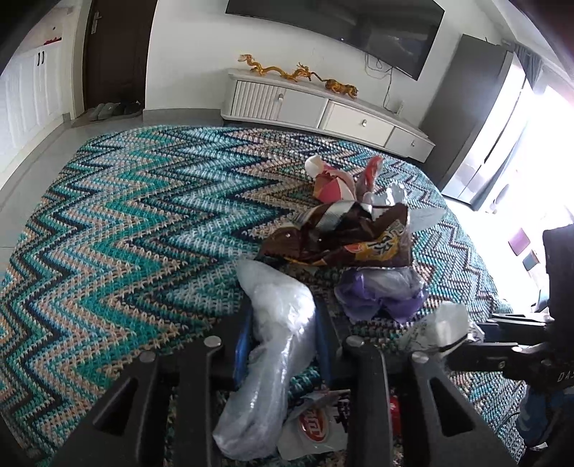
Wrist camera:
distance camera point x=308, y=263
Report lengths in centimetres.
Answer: 12.7 cm
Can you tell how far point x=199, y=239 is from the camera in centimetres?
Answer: 14.4 cm
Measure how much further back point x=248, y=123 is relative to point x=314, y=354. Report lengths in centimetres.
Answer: 110.6 cm
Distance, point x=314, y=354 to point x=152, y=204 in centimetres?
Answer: 15.4 cm
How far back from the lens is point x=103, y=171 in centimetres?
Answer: 15.8 cm
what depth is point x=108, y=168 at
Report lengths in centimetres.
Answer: 16.2 cm
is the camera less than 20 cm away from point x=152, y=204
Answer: yes
